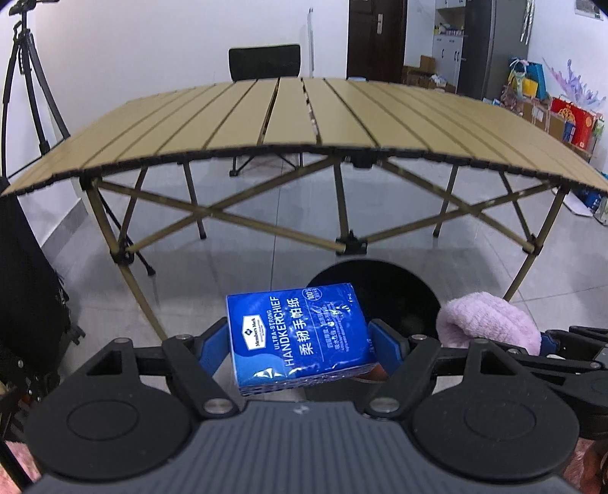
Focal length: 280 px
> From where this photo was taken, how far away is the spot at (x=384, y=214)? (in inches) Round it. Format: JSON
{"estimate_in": 42}
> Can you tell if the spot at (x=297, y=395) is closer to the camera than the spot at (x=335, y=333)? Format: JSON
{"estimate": false}
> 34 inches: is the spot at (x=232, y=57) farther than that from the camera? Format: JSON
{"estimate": true}
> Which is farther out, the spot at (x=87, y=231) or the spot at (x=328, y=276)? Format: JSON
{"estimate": "spot at (x=87, y=231)"}
